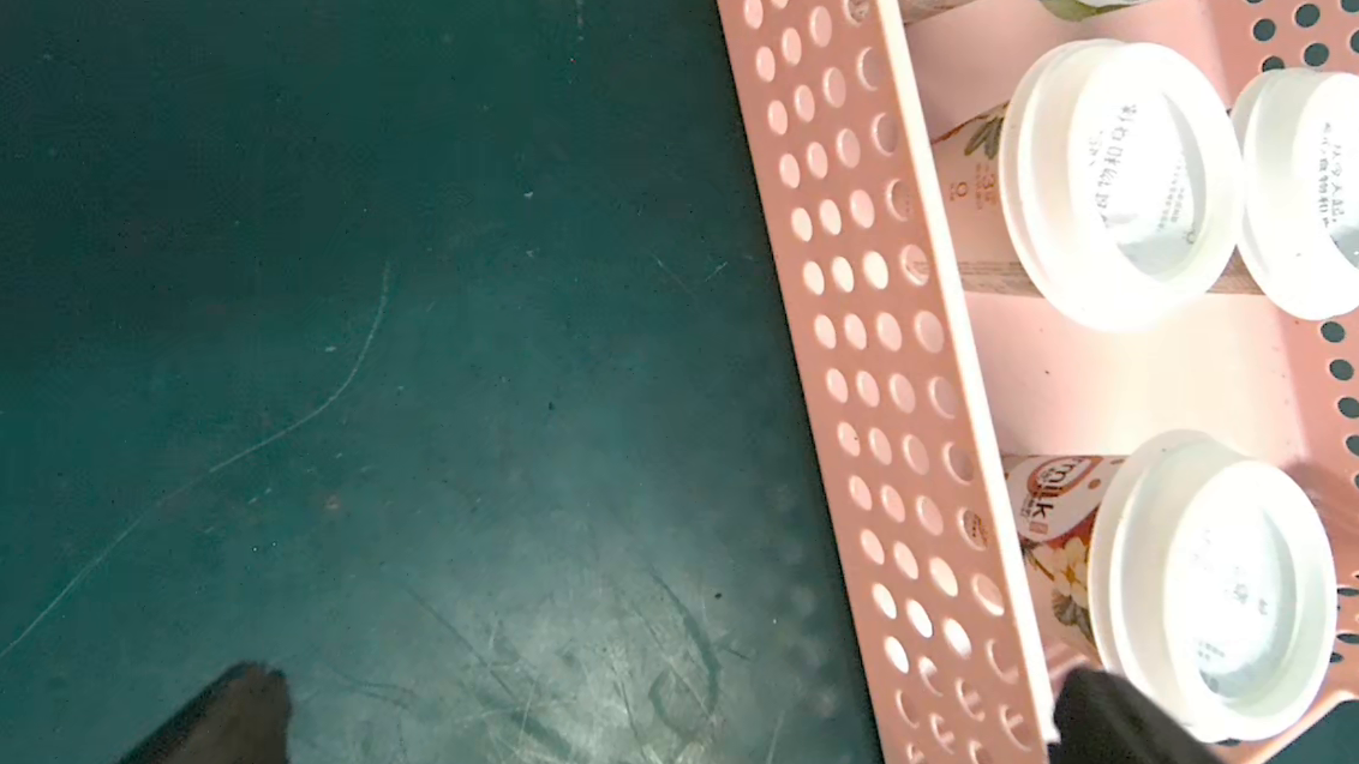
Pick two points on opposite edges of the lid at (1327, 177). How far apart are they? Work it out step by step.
Actual size ≈ 6.8 cm
Opposite edges: (1321, 71), (1336, 314)
Apparent size = √((1336 - 1321)² + (314 - 71)²) = 243 px
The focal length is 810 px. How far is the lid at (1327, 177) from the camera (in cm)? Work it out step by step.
Distance = focal length × actual size / apparent size = 810 × 6.8 / 243 = 22.7 cm
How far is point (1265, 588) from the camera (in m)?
0.215
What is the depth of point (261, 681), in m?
0.093
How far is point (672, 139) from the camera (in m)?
0.239
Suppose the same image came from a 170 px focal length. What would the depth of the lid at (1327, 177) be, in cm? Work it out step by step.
Distance = focal length × actual size / apparent size = 170 × 6.8 / 243 = 4.8 cm
